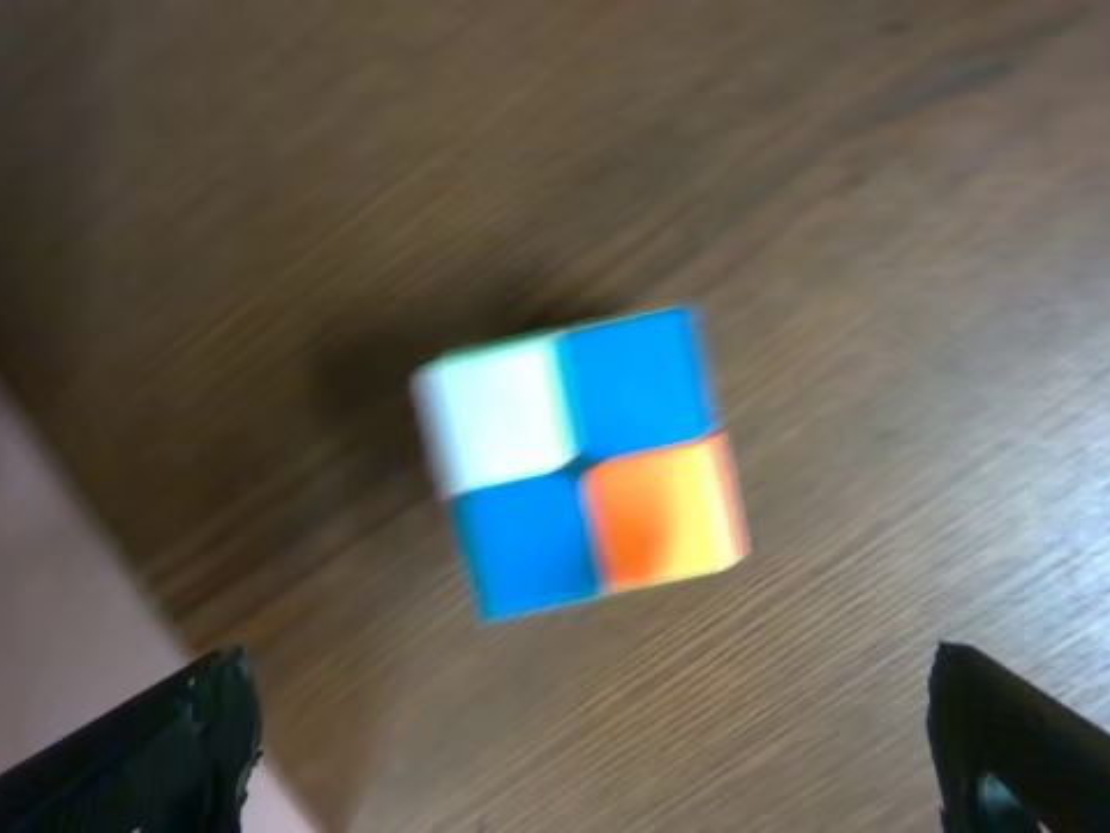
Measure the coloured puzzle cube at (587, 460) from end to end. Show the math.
Physical size ≈ 5.3 cm
Opposite edges: (443, 493), (721, 431)
Apparent size = √((721 − 443)² + (493 − 431)²) = 285 px
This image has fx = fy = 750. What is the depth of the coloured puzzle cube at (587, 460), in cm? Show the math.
Depth = focal length × physical size ÷ apparent size = 750 × 5.3 ÷ 285 = 13.9 cm
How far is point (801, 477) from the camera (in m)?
0.186
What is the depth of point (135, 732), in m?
0.071
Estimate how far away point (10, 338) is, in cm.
19.6
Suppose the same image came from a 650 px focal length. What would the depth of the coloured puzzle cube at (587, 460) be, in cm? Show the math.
Depth = focal length × physical size ÷ apparent size = 650 × 5.3 ÷ 285 = 12.1 cm
